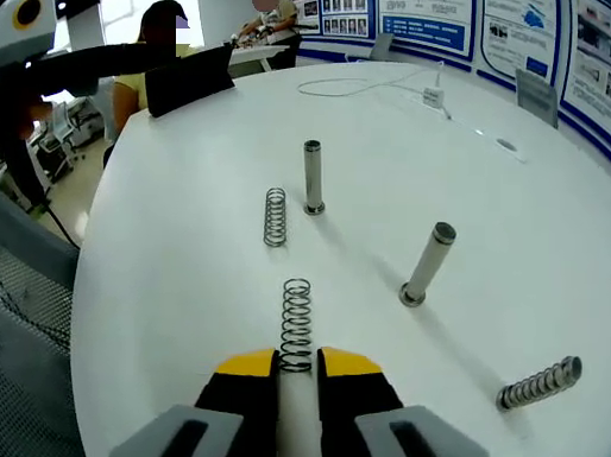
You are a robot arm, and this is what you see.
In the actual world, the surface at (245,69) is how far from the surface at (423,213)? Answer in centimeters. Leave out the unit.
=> 250
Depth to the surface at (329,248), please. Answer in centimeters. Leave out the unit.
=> 17
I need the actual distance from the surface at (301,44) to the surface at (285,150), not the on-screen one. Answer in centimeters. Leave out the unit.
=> 444
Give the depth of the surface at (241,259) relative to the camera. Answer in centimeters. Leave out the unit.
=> 17
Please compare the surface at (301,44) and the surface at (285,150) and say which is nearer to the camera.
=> surface at (285,150)
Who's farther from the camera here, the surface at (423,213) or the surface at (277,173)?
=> surface at (277,173)
